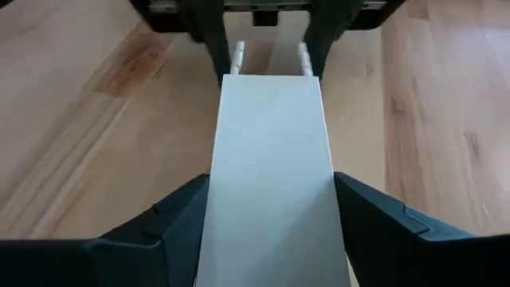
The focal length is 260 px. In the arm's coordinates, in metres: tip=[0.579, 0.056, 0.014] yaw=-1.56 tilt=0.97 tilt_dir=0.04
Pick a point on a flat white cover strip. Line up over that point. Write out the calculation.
Flat white cover strip: at (271, 159)
Where the gripper would land: (279, 185)
Offset right in the image ~ -0.003 m
Offset up in the image ~ 0.004 m
Image right, in the arm's axes = (cos(yaw), sin(yaw)) = (cos(-1.56), sin(-1.56)) = (0.011, -1.000)
Image up, in the arm's axes = (-sin(yaw), cos(yaw)) = (1.000, 0.011)
Move = offset right * image right + offset up * image up = -0.003 * (0.011, -1.000) + 0.004 * (1.000, 0.011) = (0.004, 0.003) m
New position = tip + move = (0.579, 0.056) + (0.004, 0.003) = (0.583, 0.059) m
Length of the move = sqrt(0.004**2 + 0.003**2) = 0.005 m
Lined up before the move (within 0.02 m)? 0.005 < 0.02, so yes
